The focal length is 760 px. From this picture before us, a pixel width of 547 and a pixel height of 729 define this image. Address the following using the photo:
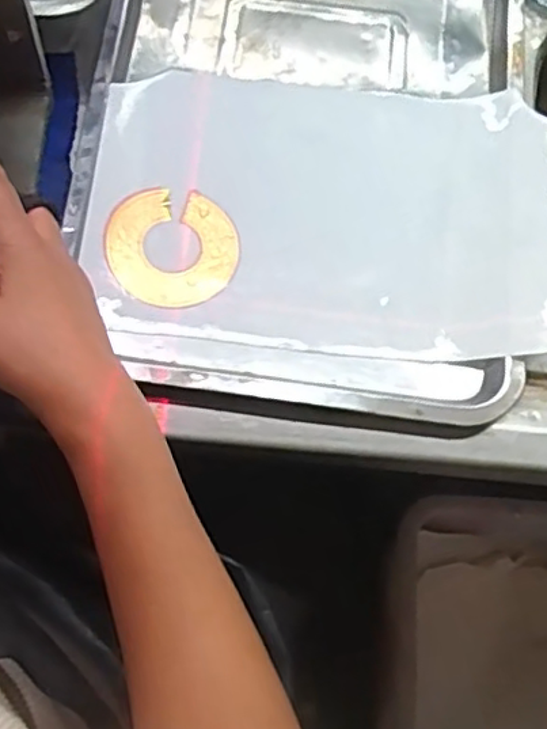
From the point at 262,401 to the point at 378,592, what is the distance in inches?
29.24

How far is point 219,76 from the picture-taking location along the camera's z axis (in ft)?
1.80

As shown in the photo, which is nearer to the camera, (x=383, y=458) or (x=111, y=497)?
(x=111, y=497)

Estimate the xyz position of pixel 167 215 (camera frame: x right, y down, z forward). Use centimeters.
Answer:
(-6.9, -9.7, 49.4)

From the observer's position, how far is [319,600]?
1114 mm

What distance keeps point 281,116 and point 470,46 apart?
14.5cm

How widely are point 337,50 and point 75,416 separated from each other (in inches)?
14.19

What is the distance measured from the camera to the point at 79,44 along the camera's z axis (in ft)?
1.85

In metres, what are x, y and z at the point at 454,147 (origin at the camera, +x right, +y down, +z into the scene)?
(0.123, -0.149, 0.539)

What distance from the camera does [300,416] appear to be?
44.6 cm

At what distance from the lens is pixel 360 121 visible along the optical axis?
1.769 feet

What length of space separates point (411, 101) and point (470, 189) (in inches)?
3.06

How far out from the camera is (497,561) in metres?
1.02

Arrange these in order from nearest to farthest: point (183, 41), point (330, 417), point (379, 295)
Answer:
point (330, 417) < point (379, 295) < point (183, 41)

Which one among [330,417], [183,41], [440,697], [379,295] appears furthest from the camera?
[440,697]

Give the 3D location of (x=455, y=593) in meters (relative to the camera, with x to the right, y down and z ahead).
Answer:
(0.245, 0.311, 1.039)

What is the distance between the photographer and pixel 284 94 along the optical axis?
1.783 feet

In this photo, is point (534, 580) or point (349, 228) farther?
point (534, 580)

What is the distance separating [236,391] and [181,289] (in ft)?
0.27

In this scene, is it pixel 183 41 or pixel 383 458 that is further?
pixel 183 41

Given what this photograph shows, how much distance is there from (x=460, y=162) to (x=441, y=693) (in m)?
0.75

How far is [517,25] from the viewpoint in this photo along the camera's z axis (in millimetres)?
564

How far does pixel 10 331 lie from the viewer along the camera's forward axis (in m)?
0.32
